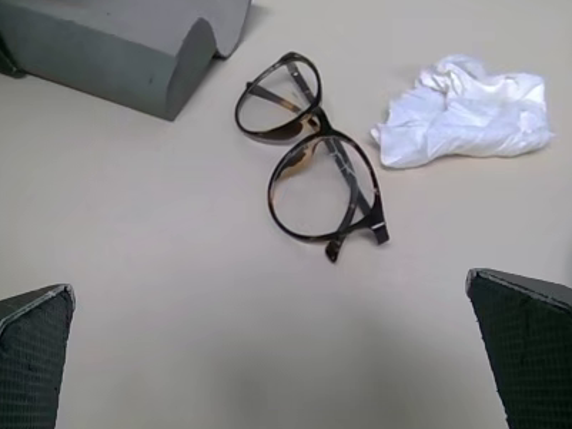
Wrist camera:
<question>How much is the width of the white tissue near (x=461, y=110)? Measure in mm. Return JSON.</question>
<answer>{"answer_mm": 84}</answer>
